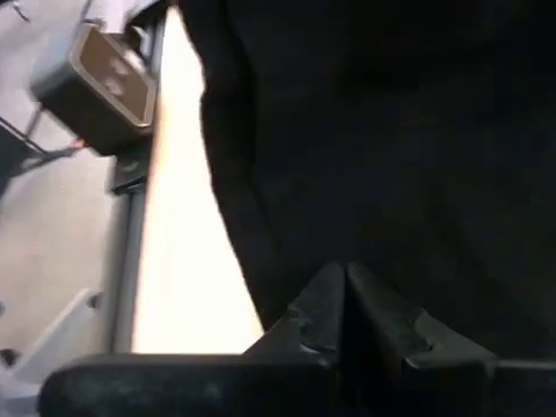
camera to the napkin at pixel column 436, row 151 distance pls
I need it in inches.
5.3 in

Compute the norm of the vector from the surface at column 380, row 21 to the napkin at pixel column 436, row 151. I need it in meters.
0.075 m

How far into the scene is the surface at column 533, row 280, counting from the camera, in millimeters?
99 mm

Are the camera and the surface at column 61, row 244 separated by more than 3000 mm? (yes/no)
no

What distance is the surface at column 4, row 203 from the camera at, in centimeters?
184.6 cm

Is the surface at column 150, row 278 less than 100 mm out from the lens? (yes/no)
no

